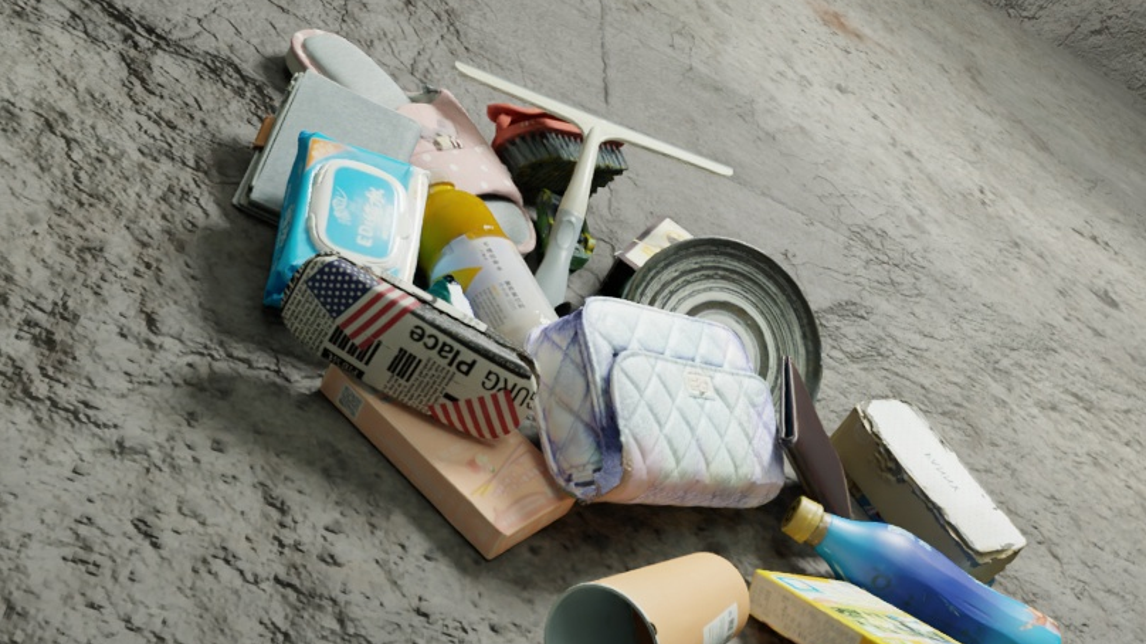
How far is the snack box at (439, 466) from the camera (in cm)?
81.8
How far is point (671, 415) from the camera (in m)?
0.84
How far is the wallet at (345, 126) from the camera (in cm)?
94.1
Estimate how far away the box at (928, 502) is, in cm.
105.1
